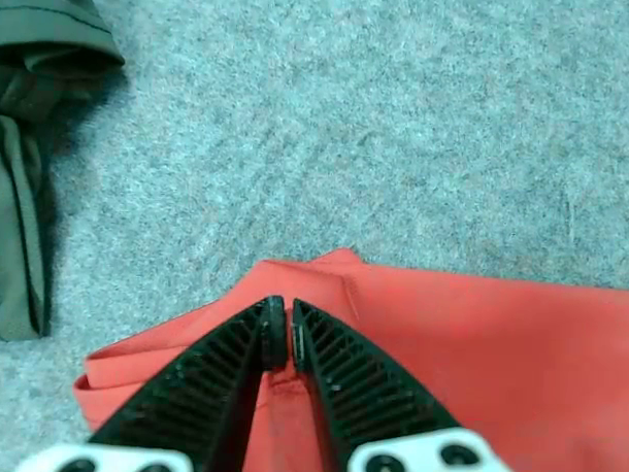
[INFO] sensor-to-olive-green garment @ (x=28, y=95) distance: 0.164 metres
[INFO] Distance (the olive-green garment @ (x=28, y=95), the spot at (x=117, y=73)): 0.041 metres
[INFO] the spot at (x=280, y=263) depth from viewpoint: 0.179 metres
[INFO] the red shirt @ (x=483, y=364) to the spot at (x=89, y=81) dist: 0.185 metres
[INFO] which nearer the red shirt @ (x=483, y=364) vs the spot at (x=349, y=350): the spot at (x=349, y=350)
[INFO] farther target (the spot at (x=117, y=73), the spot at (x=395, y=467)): the spot at (x=117, y=73)
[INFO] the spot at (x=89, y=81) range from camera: 0.186 metres
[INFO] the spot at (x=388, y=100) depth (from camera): 0.205 metres
